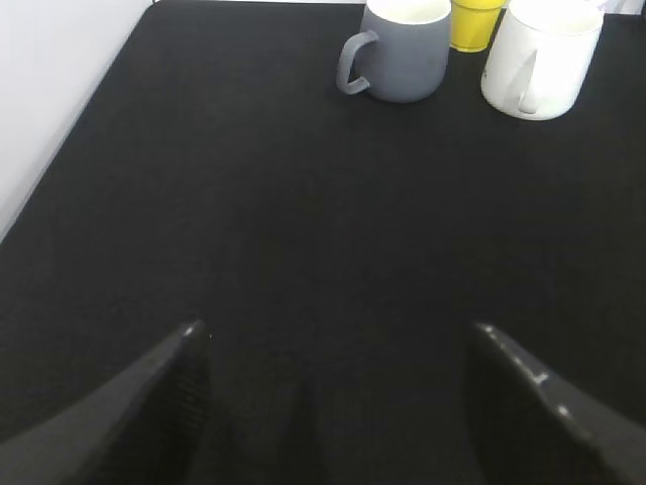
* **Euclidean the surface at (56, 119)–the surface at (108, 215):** 14.8 centimeters
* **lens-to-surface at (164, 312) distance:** 32.6 centimeters
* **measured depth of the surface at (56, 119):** 46.3 centimeters
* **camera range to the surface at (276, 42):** 55.8 centimeters
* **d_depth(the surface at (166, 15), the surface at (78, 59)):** 10.4 centimeters
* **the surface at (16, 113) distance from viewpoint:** 42.0 centimeters
